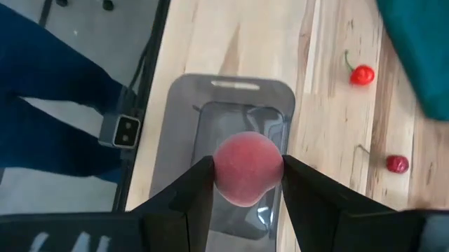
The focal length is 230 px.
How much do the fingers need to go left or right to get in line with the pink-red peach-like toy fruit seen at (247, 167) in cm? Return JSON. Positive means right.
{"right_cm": -0.2}

